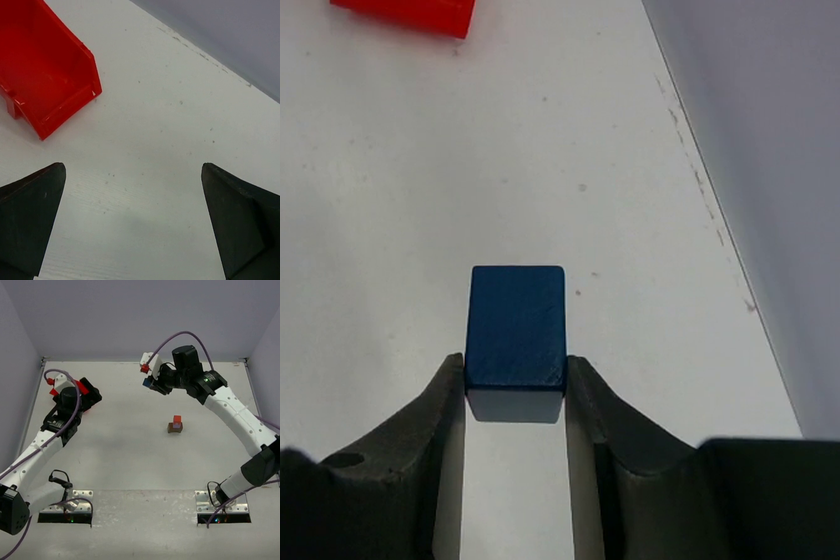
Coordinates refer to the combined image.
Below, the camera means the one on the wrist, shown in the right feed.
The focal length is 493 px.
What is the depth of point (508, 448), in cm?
44.0
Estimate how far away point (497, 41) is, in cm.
46.3
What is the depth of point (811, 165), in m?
0.491
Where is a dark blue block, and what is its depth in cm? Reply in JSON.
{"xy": [516, 322], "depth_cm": 13.7}
